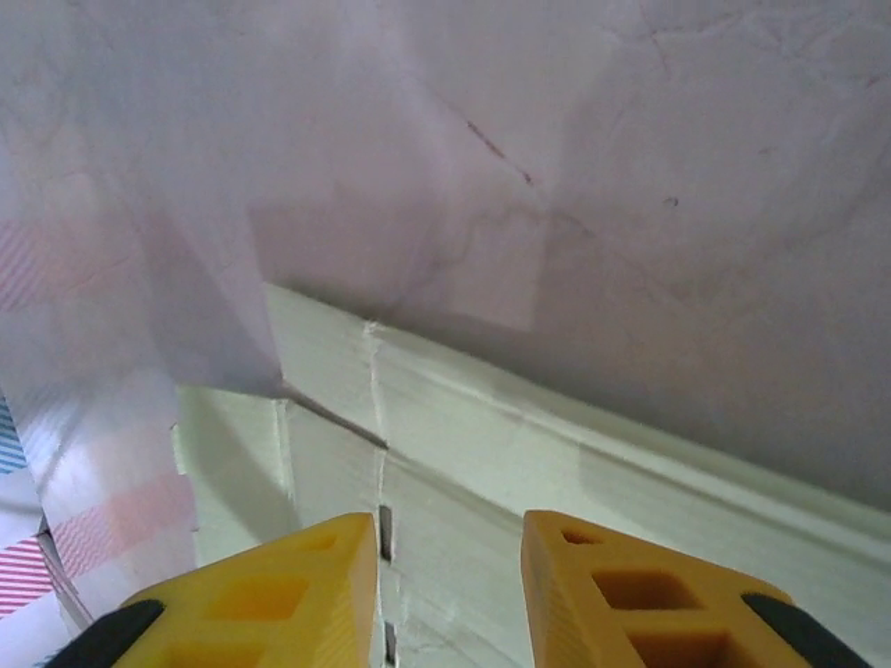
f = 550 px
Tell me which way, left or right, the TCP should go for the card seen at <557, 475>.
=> right
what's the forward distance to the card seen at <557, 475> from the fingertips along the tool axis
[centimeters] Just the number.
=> 1.8
